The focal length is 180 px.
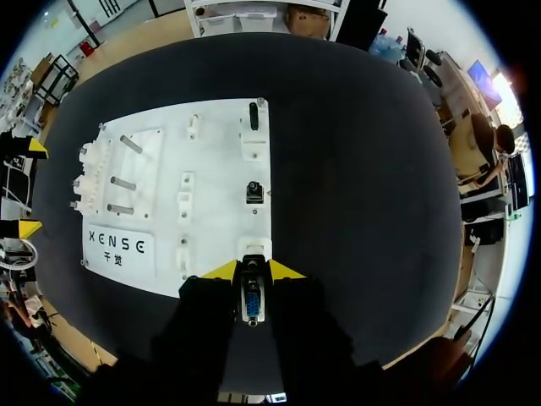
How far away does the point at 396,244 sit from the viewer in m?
0.188

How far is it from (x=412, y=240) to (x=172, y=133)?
0.372m

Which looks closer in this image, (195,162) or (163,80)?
(195,162)

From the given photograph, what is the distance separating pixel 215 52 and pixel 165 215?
29.5cm

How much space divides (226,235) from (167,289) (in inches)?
4.07

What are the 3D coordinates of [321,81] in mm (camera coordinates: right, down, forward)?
(97, -185, 229)

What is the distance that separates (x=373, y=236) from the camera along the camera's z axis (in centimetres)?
19.0

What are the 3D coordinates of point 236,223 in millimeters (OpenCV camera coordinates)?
(-25, 27, 186)

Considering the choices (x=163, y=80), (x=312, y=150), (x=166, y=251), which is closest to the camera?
(x=166, y=251)

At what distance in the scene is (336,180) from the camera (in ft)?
0.659

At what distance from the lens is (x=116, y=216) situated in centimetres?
18.4

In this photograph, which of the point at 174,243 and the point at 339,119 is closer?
the point at 174,243

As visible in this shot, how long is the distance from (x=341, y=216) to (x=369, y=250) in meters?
0.061

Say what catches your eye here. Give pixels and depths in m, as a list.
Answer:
- multi-pin plug (252, 300): 0.100 m

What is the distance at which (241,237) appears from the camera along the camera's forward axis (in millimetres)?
183

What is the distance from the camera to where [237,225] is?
18.5cm

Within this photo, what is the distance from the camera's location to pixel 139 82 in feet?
0.750

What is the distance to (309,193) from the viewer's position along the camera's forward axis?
19.8cm
